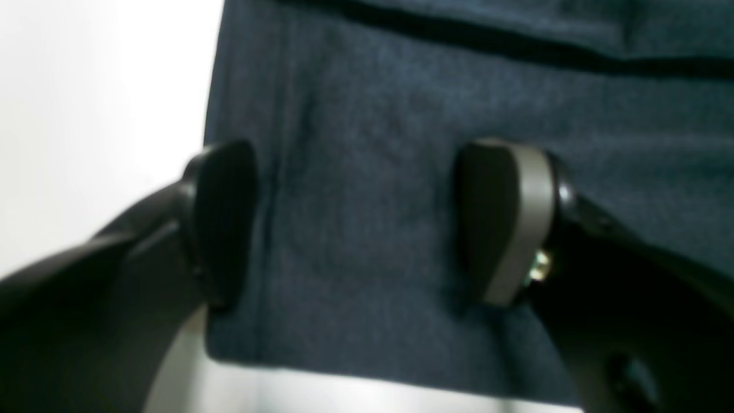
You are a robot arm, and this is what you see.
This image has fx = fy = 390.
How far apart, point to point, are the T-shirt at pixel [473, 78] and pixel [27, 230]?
159 mm

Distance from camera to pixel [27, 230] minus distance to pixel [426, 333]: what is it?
27 mm

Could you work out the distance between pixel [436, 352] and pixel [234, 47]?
107 mm

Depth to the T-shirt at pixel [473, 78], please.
116 mm

